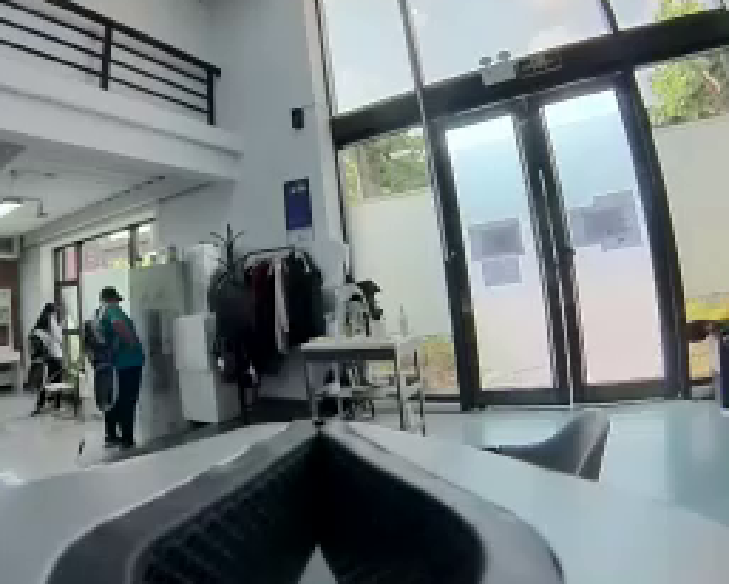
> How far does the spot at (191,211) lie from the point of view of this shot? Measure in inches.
Maybe 172 in.
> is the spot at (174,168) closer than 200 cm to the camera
no
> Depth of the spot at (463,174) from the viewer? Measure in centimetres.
Close to 342 cm.
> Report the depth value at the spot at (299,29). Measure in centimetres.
I'd say 367 cm.
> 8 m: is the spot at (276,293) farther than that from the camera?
no
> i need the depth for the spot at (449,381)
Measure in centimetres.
About 358 cm from the camera.
